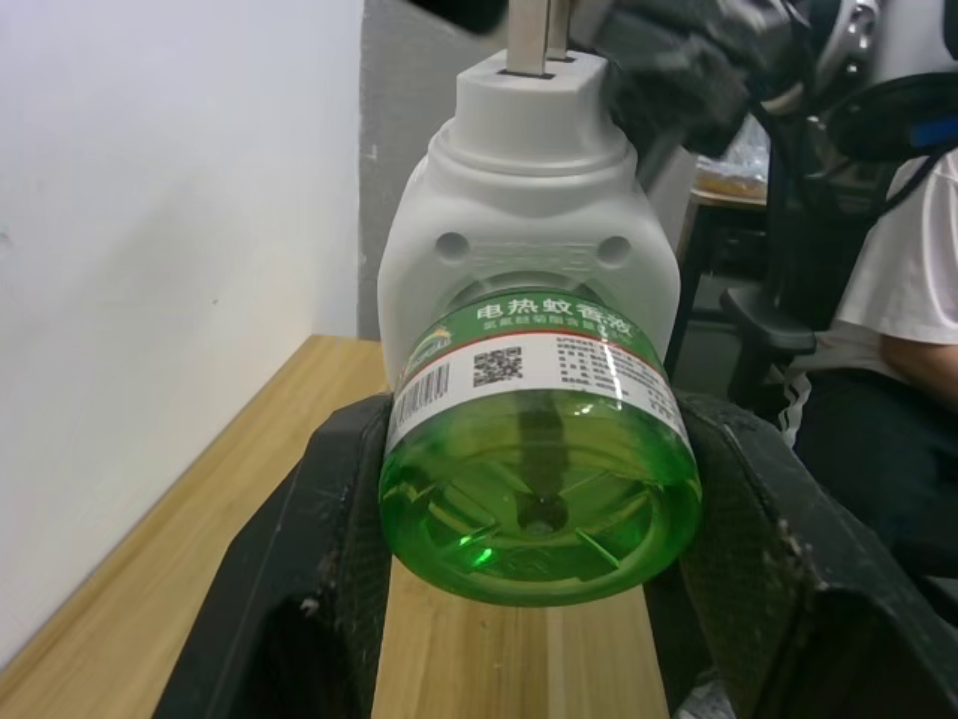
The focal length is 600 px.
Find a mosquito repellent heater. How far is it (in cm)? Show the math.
Location: (517, 225)
Opposite edges: (537, 76), (541, 604)
Span in the image = sqrt((541 - 537)^2 + (604 - 76)^2) = 528 px
Real span ≈ 7.8 cm
Distance = focal length * real span / span in the image = 600 * 7.8 / 528 = 8.9 cm
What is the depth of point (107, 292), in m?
0.291
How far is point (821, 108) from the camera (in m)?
0.265
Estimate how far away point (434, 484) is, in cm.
7.3
